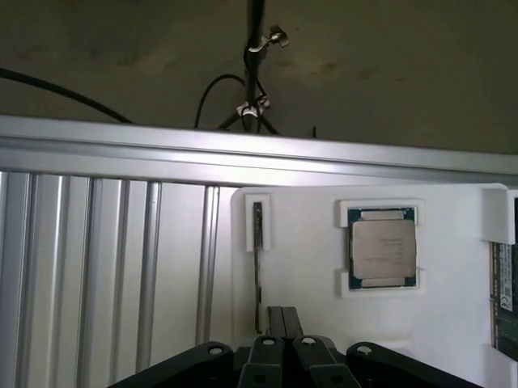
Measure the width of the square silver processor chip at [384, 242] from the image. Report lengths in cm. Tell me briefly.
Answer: For the square silver processor chip at [384, 242], the width is 4.2 cm.
